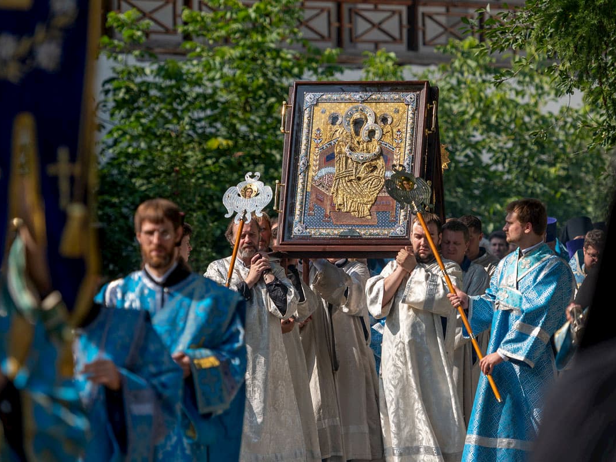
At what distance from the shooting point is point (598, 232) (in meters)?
14.7

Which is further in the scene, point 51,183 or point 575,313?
point 575,313

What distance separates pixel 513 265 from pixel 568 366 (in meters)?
8.15

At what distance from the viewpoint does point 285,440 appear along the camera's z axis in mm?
13876

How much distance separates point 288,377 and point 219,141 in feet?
34.4

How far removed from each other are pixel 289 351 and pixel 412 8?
1978cm

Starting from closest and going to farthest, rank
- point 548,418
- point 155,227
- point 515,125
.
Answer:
1. point 548,418
2. point 155,227
3. point 515,125

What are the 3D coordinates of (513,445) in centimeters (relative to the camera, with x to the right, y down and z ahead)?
(128, 133, 1247)

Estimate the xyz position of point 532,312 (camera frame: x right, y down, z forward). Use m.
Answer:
(1.40, 0.51, 12.55)

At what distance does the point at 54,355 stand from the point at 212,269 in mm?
8699

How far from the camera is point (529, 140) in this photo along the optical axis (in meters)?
28.0

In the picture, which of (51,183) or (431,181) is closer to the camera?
(51,183)

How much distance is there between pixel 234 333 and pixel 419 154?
5203 millimetres

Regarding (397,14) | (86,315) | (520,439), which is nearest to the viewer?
(86,315)

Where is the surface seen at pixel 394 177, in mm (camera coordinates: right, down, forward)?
(556, -347, 12971)

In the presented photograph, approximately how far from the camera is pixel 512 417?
41.2ft

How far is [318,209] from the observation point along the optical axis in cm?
1345

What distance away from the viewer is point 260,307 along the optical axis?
45.2 feet

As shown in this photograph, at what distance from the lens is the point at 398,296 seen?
14946mm

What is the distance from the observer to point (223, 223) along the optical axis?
24342 millimetres

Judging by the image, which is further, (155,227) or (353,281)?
(353,281)

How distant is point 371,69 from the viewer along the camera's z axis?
94.2 feet

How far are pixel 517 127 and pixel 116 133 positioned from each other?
6502 millimetres
